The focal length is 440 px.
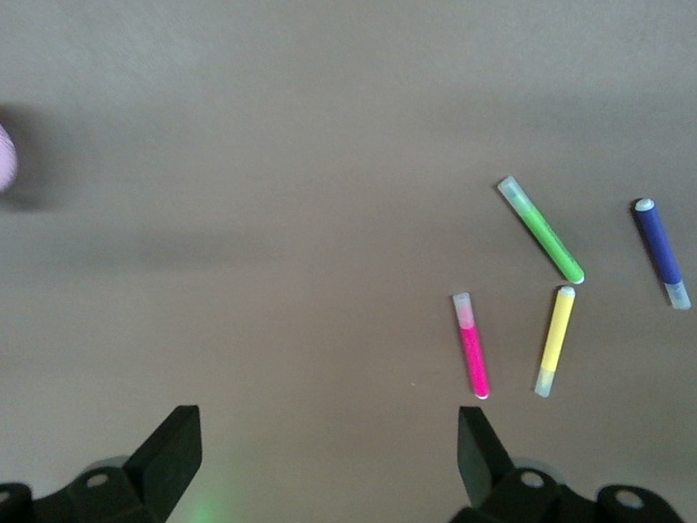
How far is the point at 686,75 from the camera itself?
1.165 feet

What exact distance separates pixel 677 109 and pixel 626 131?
0.141ft

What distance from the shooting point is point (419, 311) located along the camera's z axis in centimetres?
44.5

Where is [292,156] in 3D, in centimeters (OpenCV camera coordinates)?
(-4.9, -9.1, 38.3)

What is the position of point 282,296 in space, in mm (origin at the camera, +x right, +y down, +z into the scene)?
(-65, 35, 438)

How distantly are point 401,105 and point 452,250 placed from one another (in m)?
0.142

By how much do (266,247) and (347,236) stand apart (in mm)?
78

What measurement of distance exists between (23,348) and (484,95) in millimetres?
520

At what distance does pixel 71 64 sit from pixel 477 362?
457 millimetres

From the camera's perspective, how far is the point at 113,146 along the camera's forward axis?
380 mm

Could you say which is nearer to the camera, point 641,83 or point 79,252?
point 641,83

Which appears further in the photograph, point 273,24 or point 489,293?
point 489,293

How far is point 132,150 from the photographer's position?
0.381 meters

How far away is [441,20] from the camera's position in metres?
0.341

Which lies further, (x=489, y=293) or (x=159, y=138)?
(x=489, y=293)

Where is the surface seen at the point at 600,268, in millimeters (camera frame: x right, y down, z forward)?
(249, 7, 426)

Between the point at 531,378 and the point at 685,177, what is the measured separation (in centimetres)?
24.8

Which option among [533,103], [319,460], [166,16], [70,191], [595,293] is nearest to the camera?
[166,16]

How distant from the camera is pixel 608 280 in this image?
0.431 m

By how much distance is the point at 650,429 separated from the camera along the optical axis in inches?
20.10

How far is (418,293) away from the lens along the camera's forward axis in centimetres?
43.7

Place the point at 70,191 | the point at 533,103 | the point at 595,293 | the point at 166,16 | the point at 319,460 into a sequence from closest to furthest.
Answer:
the point at 166,16
the point at 533,103
the point at 70,191
the point at 595,293
the point at 319,460

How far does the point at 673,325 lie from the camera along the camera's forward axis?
45.2 cm
